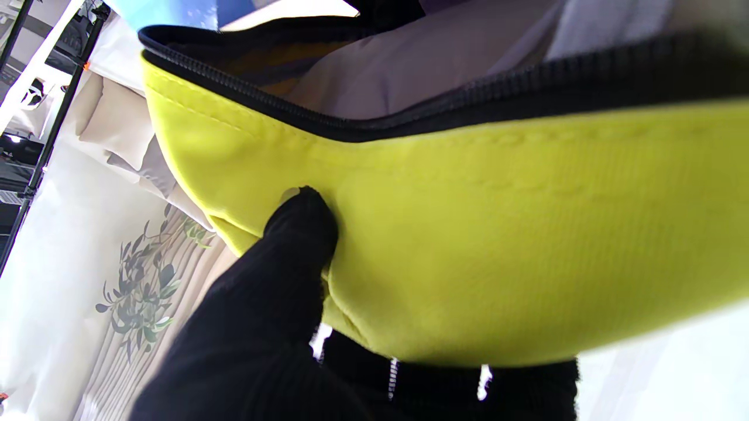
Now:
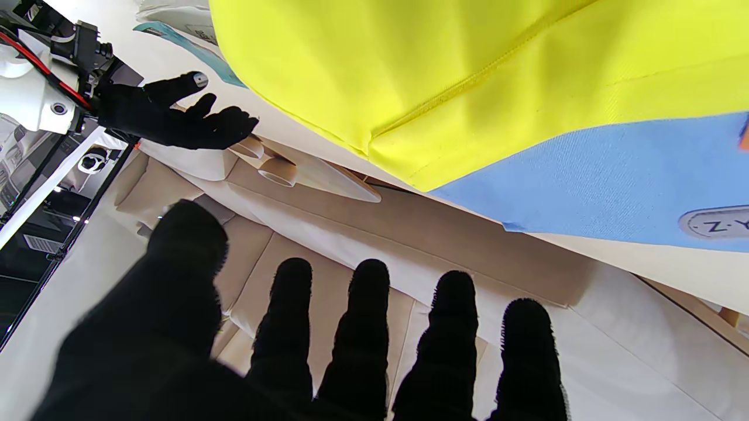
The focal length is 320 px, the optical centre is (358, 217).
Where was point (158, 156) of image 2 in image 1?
[112, 76]
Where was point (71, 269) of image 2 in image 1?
[46, 206]
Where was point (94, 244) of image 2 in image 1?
[63, 178]
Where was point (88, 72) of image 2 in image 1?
out of view
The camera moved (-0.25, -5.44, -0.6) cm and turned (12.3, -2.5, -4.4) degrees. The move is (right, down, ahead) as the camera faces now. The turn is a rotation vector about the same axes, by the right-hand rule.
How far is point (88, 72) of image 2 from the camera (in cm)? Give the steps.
Same point in image 1: out of view, so can't triangulate
Depth: about 32.0 cm
